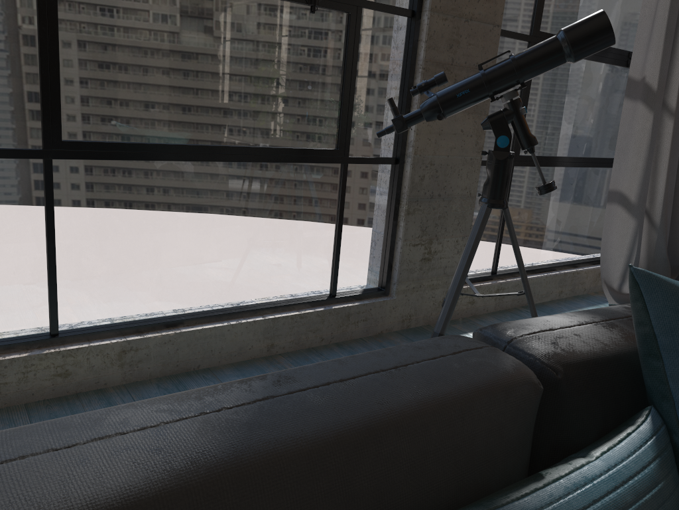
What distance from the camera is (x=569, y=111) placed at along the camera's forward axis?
10.8 ft

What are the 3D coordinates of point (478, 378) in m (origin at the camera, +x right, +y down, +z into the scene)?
(0.20, 0.18, 0.85)

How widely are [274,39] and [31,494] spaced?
1940mm

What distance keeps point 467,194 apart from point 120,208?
5.37 feet

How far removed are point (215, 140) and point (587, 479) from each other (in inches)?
68.0

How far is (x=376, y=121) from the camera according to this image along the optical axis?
8.37 feet

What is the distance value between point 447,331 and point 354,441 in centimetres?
227

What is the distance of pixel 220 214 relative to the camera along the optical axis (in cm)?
224

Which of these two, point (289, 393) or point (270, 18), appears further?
point (270, 18)

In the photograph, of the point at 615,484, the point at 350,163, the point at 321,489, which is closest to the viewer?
the point at 321,489

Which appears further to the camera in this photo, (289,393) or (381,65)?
(381,65)

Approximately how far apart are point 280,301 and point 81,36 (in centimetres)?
124

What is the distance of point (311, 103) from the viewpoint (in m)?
2.34

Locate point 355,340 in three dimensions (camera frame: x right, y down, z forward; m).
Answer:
(0.07, 0.39, 2.69)

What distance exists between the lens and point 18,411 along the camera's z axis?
1892 millimetres

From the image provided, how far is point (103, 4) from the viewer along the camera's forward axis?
1.83 metres

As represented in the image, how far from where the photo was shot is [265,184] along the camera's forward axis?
2320 millimetres

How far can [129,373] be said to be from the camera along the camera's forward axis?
83.6 inches

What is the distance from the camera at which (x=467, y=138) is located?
279 cm

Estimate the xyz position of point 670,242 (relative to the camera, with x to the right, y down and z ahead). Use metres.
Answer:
(2.07, -0.08, 3.67)

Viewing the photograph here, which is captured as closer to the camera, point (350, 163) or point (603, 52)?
point (350, 163)

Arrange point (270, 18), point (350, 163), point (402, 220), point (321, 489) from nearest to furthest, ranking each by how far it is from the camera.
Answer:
1. point (321, 489)
2. point (270, 18)
3. point (350, 163)
4. point (402, 220)

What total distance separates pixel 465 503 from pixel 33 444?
536 mm
